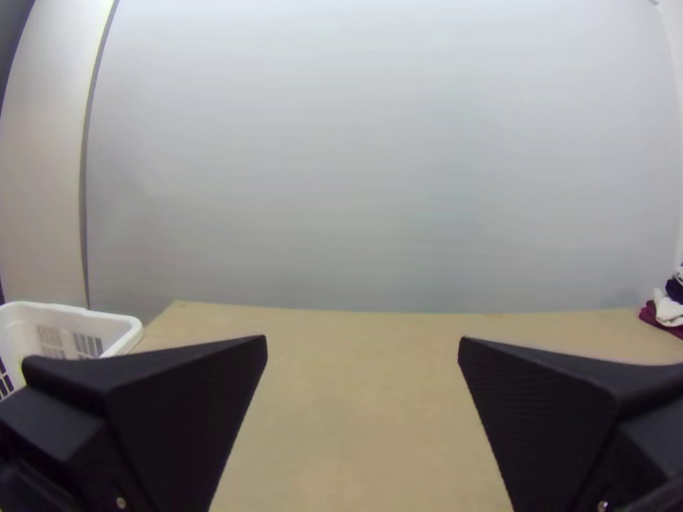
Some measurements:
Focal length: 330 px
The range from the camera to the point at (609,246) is 27.6 inches.
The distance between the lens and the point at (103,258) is 26.6 inches.
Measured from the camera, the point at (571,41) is 22.1 inches away.
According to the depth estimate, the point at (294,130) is 24.5 inches from the camera.
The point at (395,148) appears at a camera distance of 25.0 inches.
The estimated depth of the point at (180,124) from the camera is 24.0 inches.
